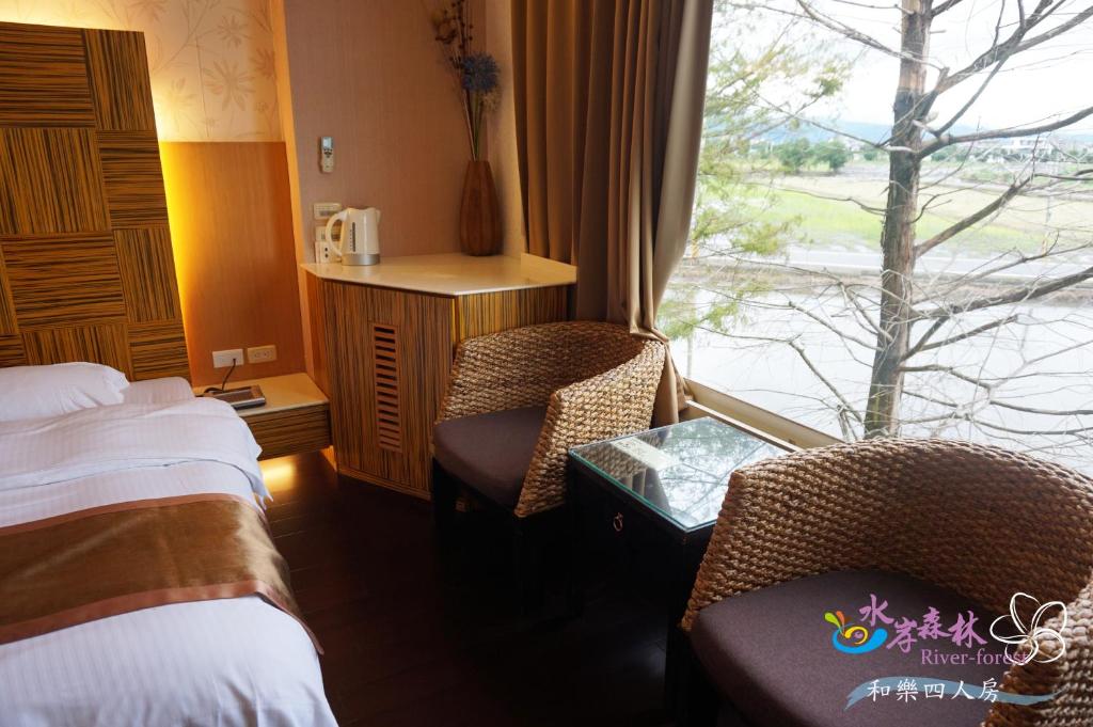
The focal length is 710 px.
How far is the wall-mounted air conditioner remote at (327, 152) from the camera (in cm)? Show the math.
Endpoints: (326, 136), (327, 174)
True span: about 15.6 cm
Apparent span = sqrt((327 - 326)^2 + (174 - 136)^2) = 38 px
Distance = focal length * true span / apparent span = 710 * 15.6 / 38 = 291.5 cm
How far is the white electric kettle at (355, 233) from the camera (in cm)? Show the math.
Endpoints: (352, 207), (352, 265)
True span: about 23.5 cm
Apparent span = 265 - 207 = 58 px
Distance = focal length * true span / apparent span = 710 * 23.5 / 58 = 287.7 cm
